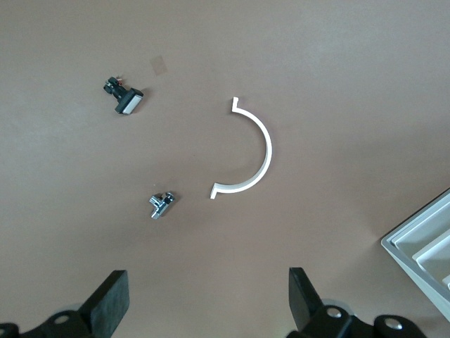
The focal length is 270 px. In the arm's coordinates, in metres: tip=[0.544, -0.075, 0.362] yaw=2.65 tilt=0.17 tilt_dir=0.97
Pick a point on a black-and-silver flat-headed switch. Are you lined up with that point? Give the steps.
Black-and-silver flat-headed switch: pixel (125, 96)
Where the gripper would land: (225, 155)
Gap right in the picture ≈ -0.171 m
Gap up in the picture ≈ 0.112 m
Picture right, in the arm's axes = (cos(yaw), sin(yaw)) = (cos(2.65), sin(2.65)) = (-0.882, 0.472)
Picture up, in the arm's axes = (-sin(yaw), cos(yaw)) = (-0.472, -0.882)
Move = gap right × picture right + gap up × picture up = -0.171 × (-0.882, 0.472) + 0.112 × (-0.472, -0.882) = (0.098, -0.179) m
New position = tip + move = (0.544, -0.075) + (0.098, -0.179) = (0.642, -0.254) m
Length of the move = √(0.098² + (-0.179)²) = 0.204 m
Lined up (within 0.02 m)? 0.204 ≥ 0.02, so no
